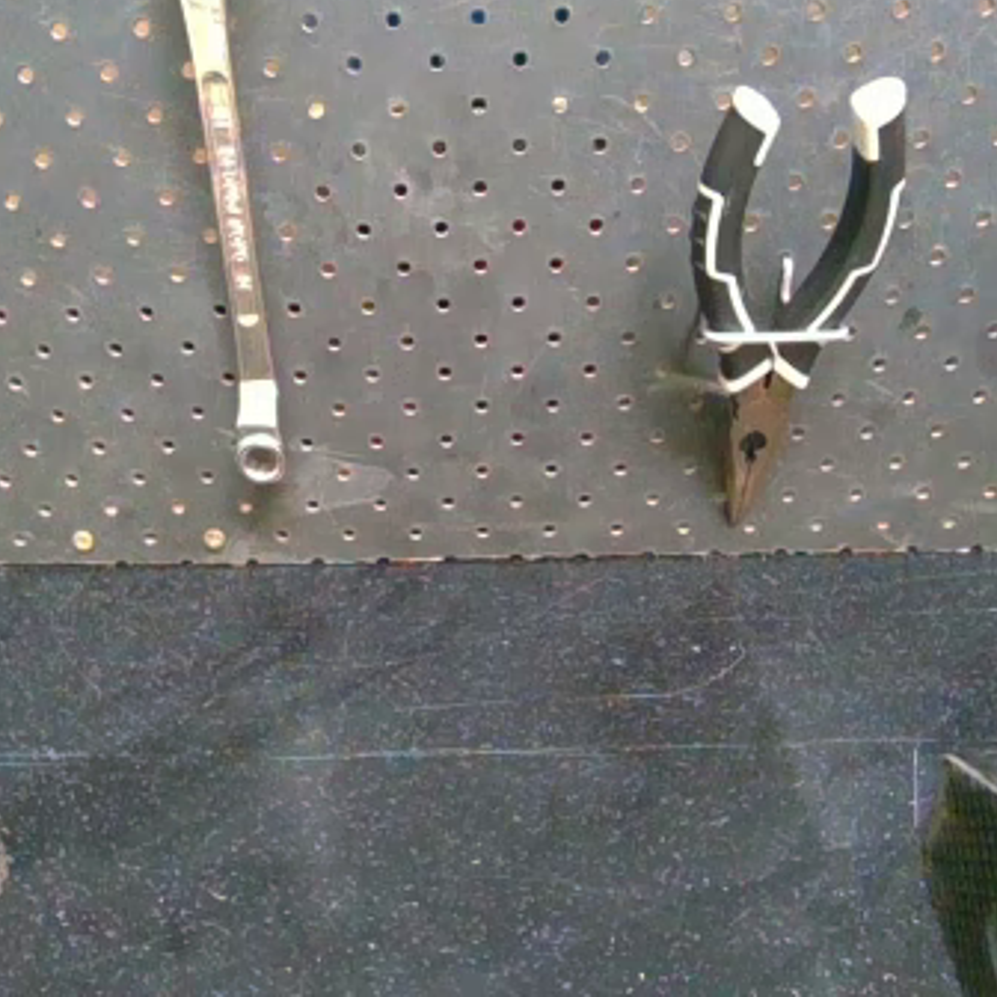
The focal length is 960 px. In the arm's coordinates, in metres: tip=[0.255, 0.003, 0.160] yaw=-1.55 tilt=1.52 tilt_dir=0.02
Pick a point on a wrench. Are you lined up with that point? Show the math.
Wrench: at (224, 200)
Spot straight below the gripper: below the picture
Gap right in the picture ≈ -0.081 m
Gap up in the picture ≈ 0.234 m
Picture right, in the arm's axes = (cos(yaw), sin(yaw)) = (cos(-1.55), sin(-1.55)) = (0.021, -1.000)
Picture up, in the arm's axes = (-sin(yaw), cos(yaw)) = (1.000, 0.021)
Move = gap right × picture right + gap up × picture up = -0.081 × (0.021, -1.000) + 0.234 × (1.000, 0.021) = (0.232, 0.086) m
Goal = tip + move = (0.255, 0.003) + (0.232, 0.086) = (0.487, 0.089) m
Distance to move = √(0.232² + 0.086²) = 0.247 m
Lined up (within 0.02 m)? 0.247 ≥ 0.02, so no
